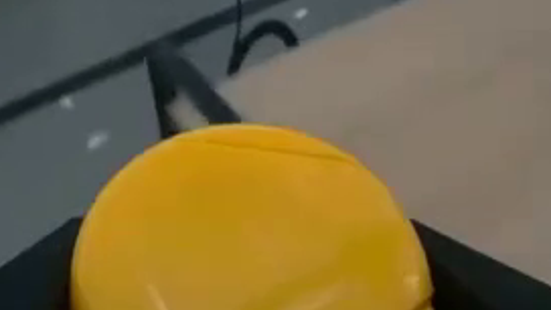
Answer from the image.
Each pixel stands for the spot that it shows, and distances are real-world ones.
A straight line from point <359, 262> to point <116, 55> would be 177.9 cm long.
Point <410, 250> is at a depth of 8.6 cm.
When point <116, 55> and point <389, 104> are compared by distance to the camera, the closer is point <389, 104>.
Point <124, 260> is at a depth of 8.2 cm.
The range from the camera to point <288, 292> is 8.1 cm.
